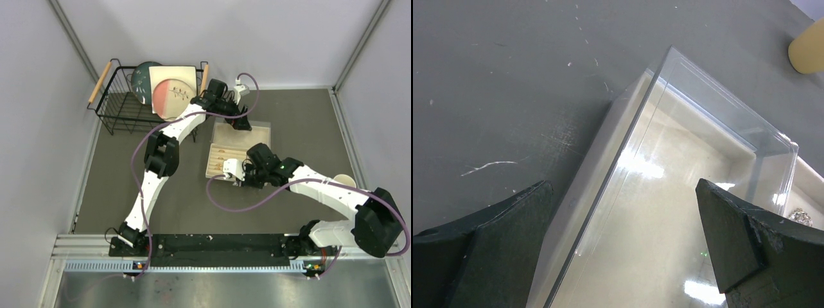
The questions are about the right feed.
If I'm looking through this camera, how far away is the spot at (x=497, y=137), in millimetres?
209 mm

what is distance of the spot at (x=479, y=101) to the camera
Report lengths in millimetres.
208 mm

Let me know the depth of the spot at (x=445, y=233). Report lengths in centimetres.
7.3 cm

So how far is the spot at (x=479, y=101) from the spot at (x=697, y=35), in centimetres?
27.3 cm

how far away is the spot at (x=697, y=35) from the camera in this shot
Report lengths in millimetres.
327 mm

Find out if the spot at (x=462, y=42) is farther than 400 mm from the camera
No

